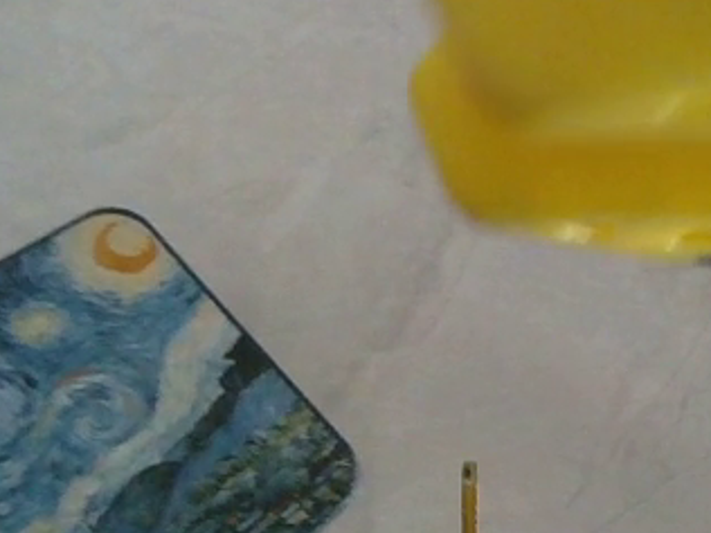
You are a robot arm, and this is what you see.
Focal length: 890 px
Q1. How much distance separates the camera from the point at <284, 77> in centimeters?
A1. 45.3

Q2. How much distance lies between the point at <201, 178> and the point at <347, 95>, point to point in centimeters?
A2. 9.2

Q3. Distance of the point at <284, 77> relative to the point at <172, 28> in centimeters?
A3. 5.9

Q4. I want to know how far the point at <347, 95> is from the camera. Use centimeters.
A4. 45.7

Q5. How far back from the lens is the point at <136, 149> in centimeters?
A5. 41.1

